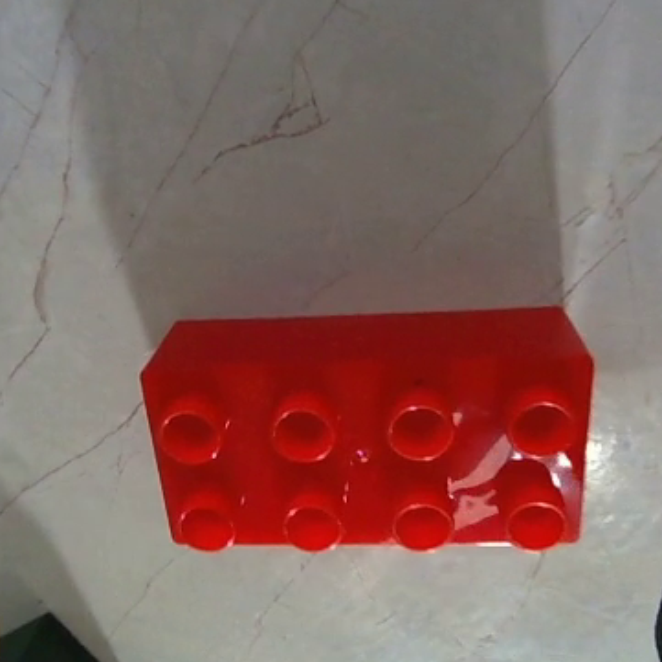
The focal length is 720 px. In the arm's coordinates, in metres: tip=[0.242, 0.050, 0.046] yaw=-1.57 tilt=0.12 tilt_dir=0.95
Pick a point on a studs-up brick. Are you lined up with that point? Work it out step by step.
Studs-up brick: pixel (415, 430)
Spot straight below the gripper: (334, 536)
Gap right in the image ≈ 0.011 m
Gap up in the image ≈ 0.018 m
Image right, in the arm's axes = (cos(yaw), sin(yaw)) = (cos(-1.57), sin(-1.57)) = (0.001, -1.000)
Image up, in the arm's axes = (-sin(yaw), cos(yaw)) = (1.000, 0.001)
Move = gap right × image right + gap up × image up = 0.011 × (0.001, -1.000) + 0.018 × (1.000, 0.001) = (0.018, -0.011) m
Goal = tip + move = (0.242, 0.050) + (0.018, -0.011) = (0.260, 0.039) m
Length of the move = √(0.018² + (-0.011)²) = 0.021 m
Lined up (within 0.02 m)? 0.021 ≥ 0.02, so no
